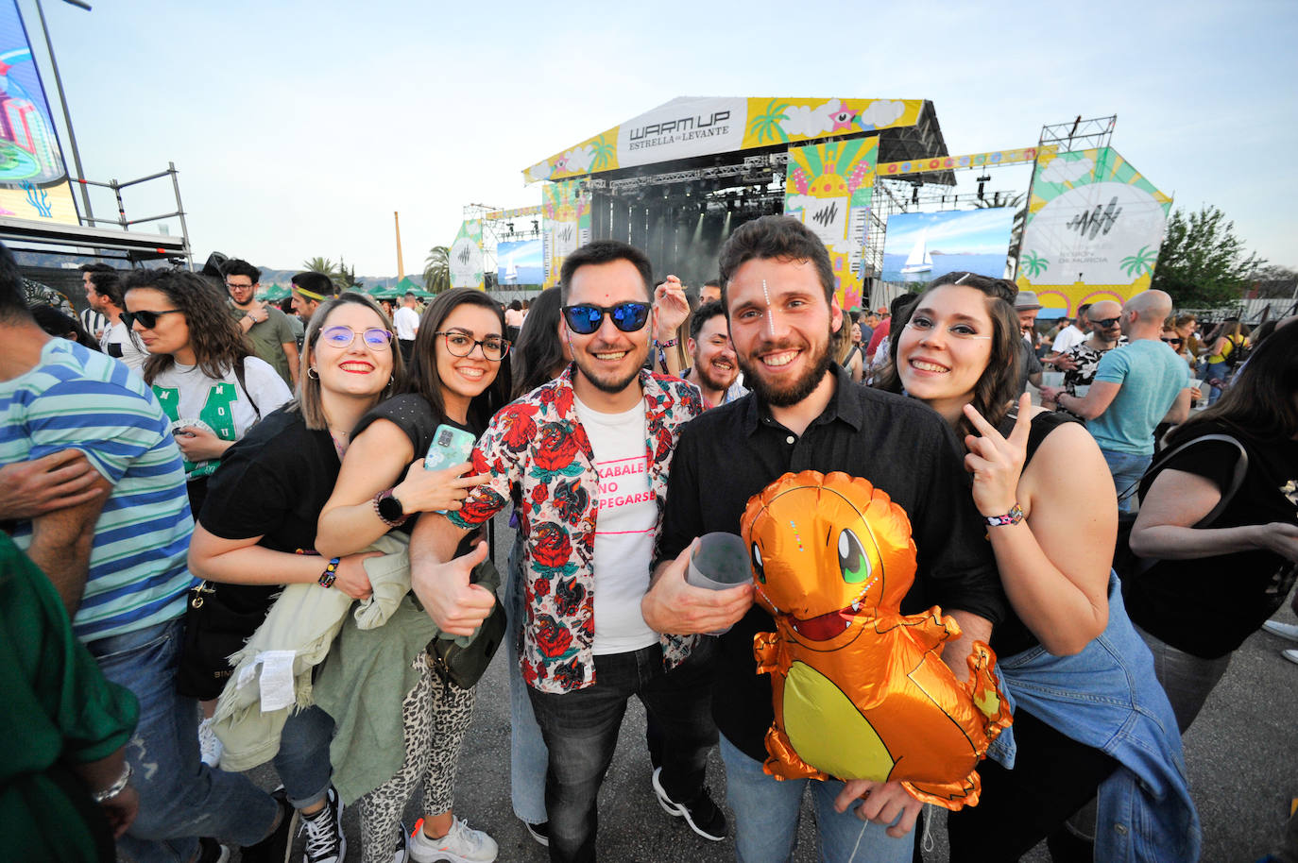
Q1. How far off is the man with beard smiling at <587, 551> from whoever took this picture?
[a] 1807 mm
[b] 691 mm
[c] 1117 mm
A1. c

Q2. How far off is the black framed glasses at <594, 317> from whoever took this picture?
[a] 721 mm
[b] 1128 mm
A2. b

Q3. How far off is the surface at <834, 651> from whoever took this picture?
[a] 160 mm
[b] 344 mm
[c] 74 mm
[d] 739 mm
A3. d

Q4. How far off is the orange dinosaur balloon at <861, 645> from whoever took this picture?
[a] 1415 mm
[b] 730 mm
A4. b

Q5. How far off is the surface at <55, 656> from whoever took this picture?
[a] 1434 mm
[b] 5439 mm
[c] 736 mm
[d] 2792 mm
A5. c

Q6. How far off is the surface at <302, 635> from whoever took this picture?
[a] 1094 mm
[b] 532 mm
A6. a

